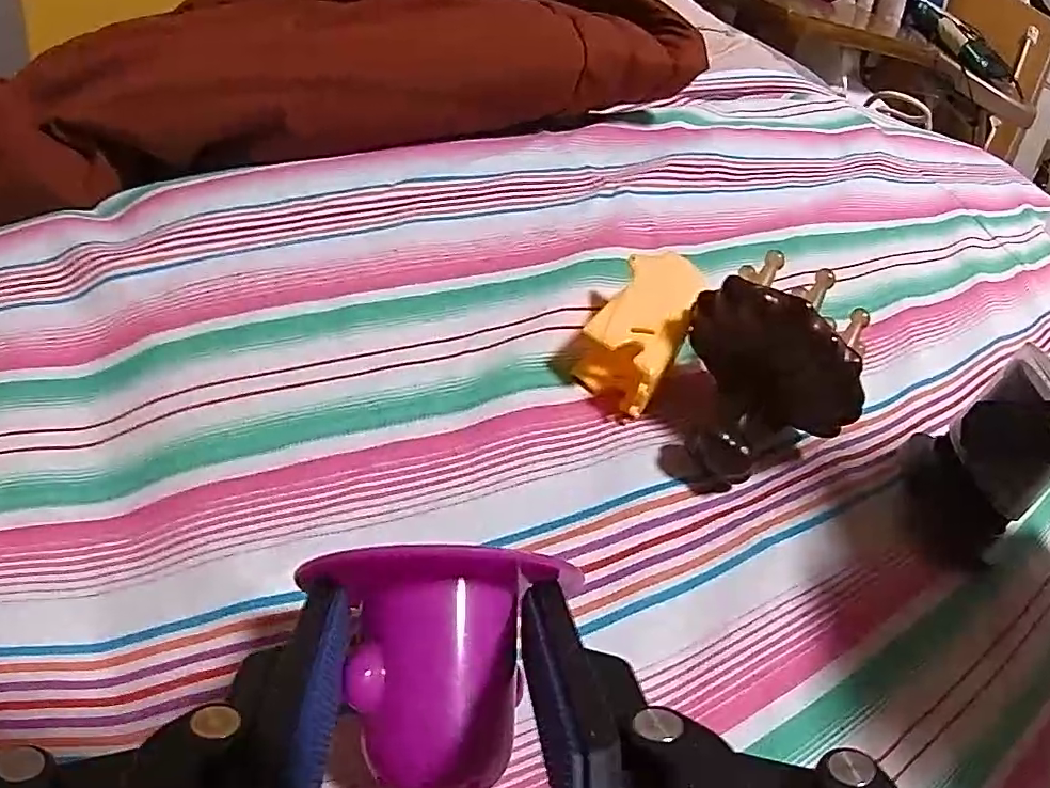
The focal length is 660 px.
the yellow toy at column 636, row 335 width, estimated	3.2 cm
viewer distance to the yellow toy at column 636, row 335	19.6 cm
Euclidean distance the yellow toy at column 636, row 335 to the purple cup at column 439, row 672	13.3 cm
